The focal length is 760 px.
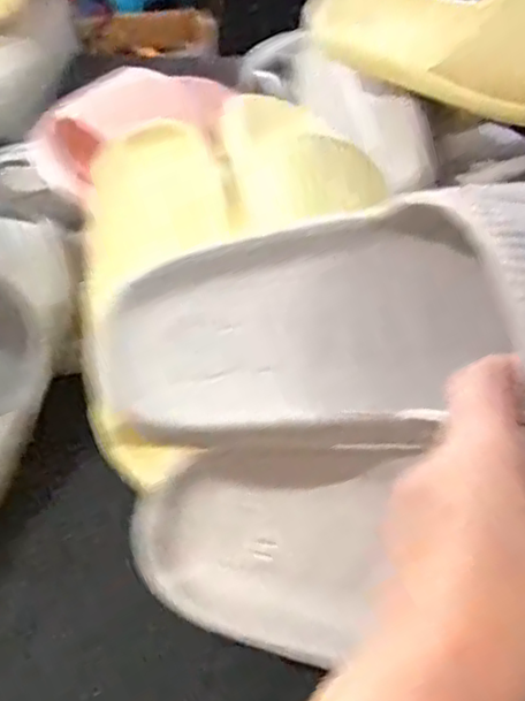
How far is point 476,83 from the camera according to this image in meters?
0.675

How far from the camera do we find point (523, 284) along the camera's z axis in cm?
27.4

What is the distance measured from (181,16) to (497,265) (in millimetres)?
1387

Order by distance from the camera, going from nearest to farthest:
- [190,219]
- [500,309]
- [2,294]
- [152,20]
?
[500,309] → [2,294] → [190,219] → [152,20]

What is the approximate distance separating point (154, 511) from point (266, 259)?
12.4 centimetres

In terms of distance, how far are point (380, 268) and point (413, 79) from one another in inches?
13.35

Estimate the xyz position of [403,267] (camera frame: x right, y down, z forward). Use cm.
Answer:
(5.8, -3.3, 31.6)

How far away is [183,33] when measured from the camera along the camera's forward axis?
1.524 meters

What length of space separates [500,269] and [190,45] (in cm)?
138.9

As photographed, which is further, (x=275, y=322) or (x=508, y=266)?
(x=275, y=322)

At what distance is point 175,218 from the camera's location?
0.507 meters

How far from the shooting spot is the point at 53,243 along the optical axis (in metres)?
0.524

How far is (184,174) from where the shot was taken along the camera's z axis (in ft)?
1.697

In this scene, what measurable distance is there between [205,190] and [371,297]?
228 millimetres

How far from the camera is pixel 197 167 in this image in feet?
1.712

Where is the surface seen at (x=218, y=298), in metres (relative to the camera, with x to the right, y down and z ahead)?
(-0.019, -0.022, 0.342)

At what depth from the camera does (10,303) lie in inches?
17.61

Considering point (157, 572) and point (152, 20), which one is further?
point (152, 20)

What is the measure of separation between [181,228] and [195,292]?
17.2 centimetres

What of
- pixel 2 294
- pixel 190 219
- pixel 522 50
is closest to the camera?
pixel 2 294

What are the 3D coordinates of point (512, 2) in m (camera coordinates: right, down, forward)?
(0.194, -0.266, 0.614)

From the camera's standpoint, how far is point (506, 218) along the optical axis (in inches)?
11.60

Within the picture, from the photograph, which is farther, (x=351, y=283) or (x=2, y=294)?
(x=2, y=294)
